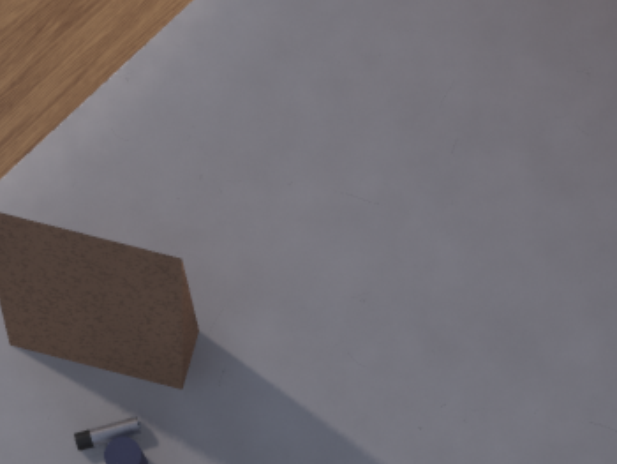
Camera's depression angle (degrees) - 73 degrees
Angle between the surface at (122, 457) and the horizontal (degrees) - 0 degrees
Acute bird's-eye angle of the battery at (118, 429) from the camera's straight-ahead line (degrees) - 71 degrees
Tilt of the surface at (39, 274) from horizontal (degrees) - 77 degrees
